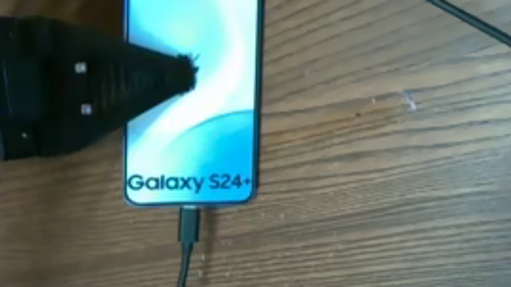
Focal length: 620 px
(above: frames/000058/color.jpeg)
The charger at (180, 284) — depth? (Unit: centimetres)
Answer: approximately 41 cm
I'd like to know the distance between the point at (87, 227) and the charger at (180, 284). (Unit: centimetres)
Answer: approximately 8 cm
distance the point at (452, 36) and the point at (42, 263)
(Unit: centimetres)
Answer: approximately 33 cm
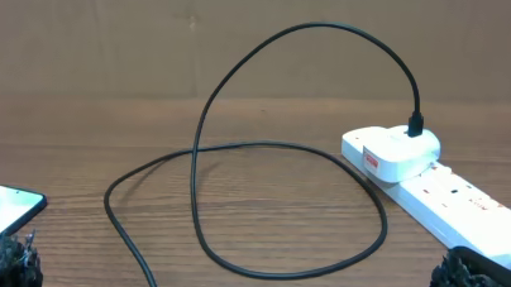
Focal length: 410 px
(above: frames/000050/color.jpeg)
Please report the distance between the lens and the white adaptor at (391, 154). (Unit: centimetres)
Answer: approximately 38 cm
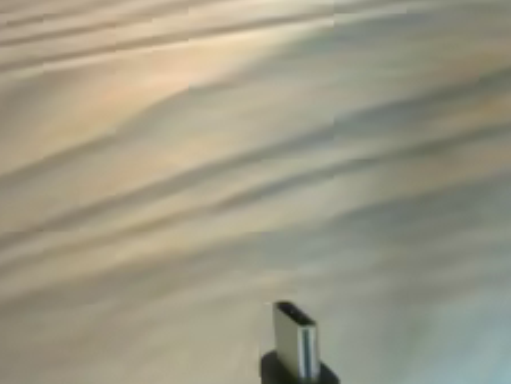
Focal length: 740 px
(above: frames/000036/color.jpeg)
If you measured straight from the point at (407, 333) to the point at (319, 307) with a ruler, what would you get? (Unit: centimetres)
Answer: approximately 2 cm
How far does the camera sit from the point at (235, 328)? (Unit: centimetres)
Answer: approximately 19 cm
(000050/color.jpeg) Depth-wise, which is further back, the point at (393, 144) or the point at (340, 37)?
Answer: the point at (340, 37)
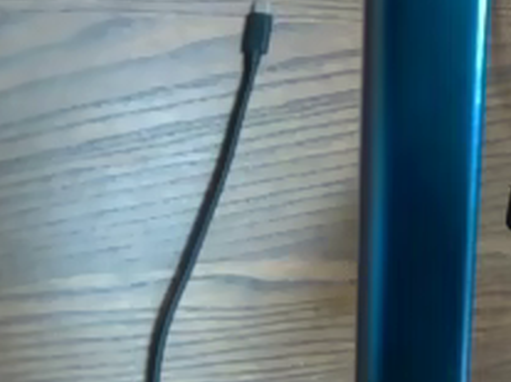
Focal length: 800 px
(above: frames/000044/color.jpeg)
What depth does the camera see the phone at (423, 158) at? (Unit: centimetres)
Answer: approximately 6 cm
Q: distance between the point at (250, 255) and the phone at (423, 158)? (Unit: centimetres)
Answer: approximately 34 cm
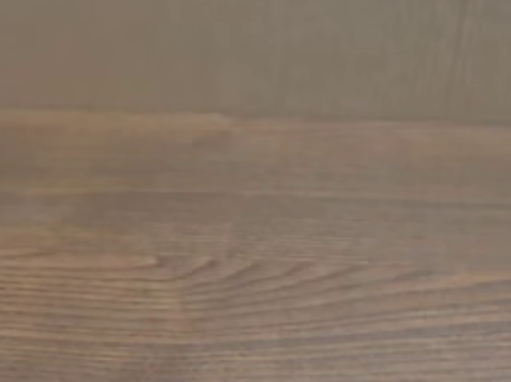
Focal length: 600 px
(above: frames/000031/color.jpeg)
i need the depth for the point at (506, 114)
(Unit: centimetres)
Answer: approximately 61 cm
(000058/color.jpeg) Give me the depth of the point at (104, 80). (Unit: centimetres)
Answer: approximately 33 cm
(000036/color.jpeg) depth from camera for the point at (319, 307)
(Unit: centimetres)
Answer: approximately 18 cm
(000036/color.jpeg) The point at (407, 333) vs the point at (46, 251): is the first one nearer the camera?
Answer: yes
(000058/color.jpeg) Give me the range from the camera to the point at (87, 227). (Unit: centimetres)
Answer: approximately 45 cm
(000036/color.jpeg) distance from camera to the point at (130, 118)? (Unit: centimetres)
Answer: approximately 19 cm
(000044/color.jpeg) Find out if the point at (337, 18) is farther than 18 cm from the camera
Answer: yes
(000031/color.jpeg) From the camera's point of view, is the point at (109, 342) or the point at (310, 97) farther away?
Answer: the point at (310, 97)
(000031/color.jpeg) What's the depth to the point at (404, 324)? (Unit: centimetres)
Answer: approximately 35 cm
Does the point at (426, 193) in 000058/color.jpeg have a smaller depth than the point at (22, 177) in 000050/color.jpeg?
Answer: yes
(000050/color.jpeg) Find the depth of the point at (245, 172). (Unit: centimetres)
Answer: approximately 46 cm
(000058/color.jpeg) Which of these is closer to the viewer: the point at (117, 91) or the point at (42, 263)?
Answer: the point at (117, 91)
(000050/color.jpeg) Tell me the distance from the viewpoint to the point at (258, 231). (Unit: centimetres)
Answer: approximately 37 cm
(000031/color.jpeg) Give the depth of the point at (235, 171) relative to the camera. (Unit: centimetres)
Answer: approximately 51 cm
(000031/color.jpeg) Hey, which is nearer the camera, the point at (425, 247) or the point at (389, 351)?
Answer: the point at (389, 351)
